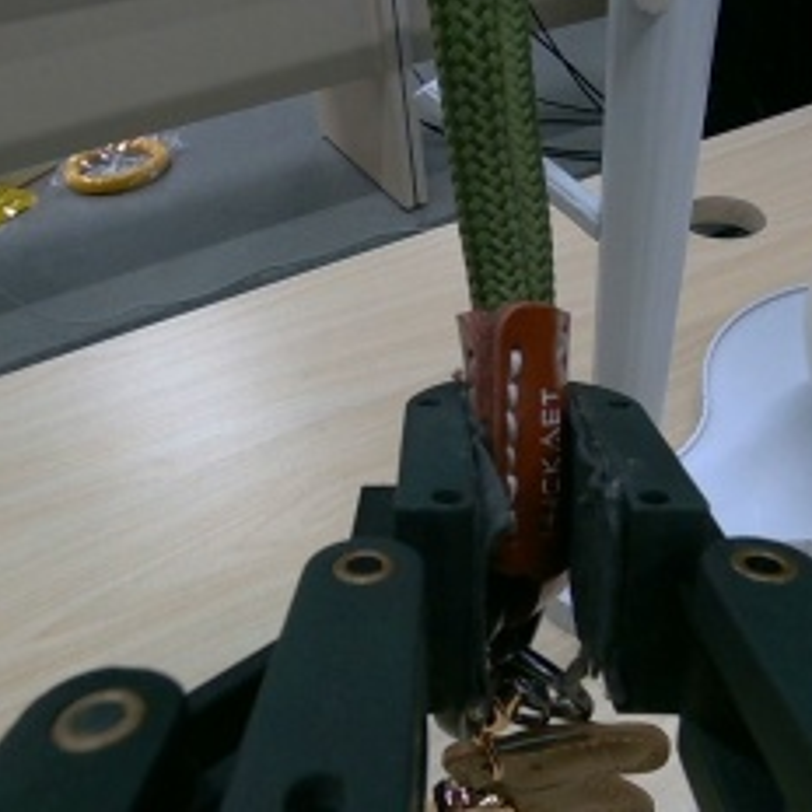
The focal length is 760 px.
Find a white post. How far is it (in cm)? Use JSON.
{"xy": [677, 47], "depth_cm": 14.4}
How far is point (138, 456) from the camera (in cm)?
32.2
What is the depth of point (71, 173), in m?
2.03
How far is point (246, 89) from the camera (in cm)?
146.9
